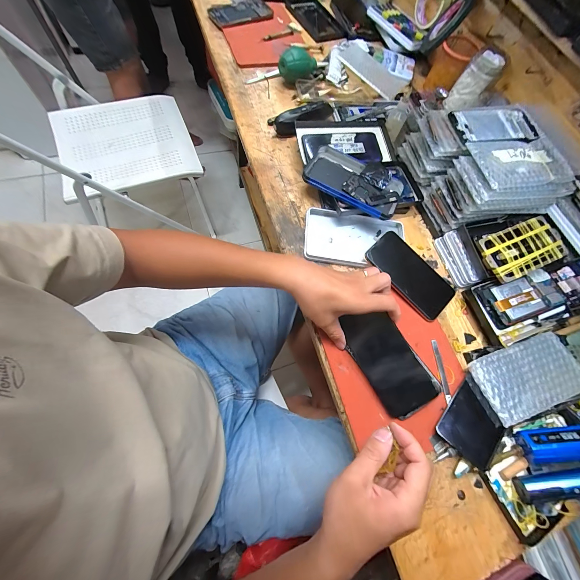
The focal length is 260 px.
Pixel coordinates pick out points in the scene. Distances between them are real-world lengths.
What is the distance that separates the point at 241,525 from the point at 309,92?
2.683ft

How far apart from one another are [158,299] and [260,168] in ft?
2.674

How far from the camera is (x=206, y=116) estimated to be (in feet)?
3.997

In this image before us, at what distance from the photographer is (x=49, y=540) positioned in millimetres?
191

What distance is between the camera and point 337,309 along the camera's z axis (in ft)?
1.093

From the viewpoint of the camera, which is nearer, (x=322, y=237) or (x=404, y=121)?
(x=322, y=237)

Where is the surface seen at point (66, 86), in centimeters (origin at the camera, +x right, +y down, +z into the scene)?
(-64.7, -58.7, 74.6)

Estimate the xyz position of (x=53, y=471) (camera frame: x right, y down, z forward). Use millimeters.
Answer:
(-194, 149, 212)

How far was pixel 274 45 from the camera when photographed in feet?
2.001

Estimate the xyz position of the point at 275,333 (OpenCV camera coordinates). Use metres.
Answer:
(-0.034, 0.098, 0.586)

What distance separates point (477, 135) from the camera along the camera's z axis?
1.354 ft

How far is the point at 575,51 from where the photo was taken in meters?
0.395

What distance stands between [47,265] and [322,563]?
1.217 ft

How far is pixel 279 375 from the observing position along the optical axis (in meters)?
1.041

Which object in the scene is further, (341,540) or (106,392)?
(106,392)

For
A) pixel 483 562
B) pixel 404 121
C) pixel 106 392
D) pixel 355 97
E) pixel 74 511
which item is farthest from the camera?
pixel 355 97

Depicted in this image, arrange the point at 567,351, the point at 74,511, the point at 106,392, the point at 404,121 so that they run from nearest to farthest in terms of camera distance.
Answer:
the point at 74,511
the point at 106,392
the point at 567,351
the point at 404,121

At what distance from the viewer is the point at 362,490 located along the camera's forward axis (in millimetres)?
243

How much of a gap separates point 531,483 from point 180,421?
0.463m

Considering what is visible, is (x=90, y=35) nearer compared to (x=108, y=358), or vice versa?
(x=108, y=358)

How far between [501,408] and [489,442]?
49 mm

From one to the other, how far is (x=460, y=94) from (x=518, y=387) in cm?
59.1

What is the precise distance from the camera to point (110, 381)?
0.913 ft
